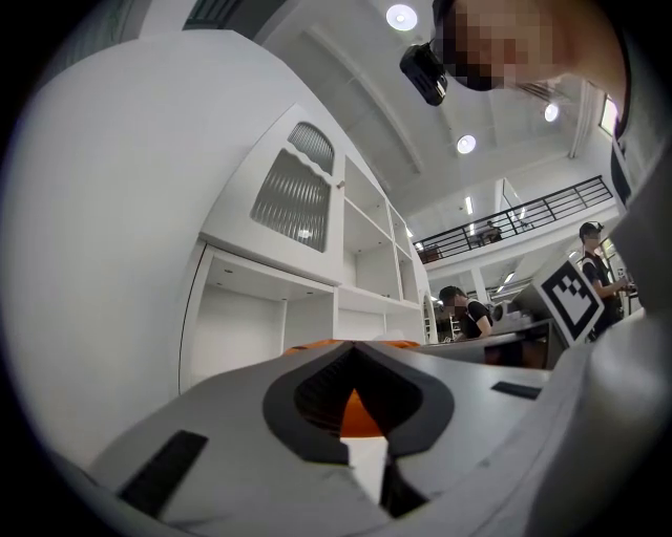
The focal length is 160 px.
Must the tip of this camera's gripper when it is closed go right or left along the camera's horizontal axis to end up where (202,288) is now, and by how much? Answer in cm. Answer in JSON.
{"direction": "left", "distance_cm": 19.5}

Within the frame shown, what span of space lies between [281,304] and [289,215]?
0.977 ft

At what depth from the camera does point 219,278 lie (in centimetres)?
27.5

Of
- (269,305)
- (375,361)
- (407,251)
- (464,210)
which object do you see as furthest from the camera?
(464,210)

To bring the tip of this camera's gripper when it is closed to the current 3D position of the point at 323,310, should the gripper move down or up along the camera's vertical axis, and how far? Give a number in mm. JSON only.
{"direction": "down", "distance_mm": 52}

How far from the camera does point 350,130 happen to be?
8.809ft

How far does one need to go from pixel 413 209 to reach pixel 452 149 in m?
1.882

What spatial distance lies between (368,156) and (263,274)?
12.945 feet

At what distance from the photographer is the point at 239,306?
38.7cm

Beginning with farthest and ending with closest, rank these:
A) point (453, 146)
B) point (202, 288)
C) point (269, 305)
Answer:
point (453, 146), point (269, 305), point (202, 288)

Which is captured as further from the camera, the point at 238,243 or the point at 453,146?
the point at 453,146

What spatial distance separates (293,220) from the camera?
0.310 metres

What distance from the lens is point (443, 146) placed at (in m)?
2.667

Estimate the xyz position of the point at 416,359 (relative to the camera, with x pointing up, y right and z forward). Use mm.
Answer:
(-51, 41, 75)

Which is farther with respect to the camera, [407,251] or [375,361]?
[407,251]

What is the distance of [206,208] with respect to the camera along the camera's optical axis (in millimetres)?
366

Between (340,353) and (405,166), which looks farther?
(405,166)

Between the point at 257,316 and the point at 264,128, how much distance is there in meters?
0.873

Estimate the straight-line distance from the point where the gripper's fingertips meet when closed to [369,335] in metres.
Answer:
0.758

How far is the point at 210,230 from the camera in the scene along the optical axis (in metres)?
0.180

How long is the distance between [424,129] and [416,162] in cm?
78.6

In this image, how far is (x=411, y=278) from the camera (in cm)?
89.1

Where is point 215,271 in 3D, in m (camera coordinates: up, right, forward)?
(-0.008, -0.226, 0.239)

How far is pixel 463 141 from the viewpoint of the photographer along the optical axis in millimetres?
2433

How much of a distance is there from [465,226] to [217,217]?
5.524m

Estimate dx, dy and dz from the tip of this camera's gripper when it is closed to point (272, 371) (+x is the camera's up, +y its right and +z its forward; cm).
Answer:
(0.1, -4.3, -4.3)

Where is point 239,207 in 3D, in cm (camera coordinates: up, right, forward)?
(9.7, -16.6, 22.1)
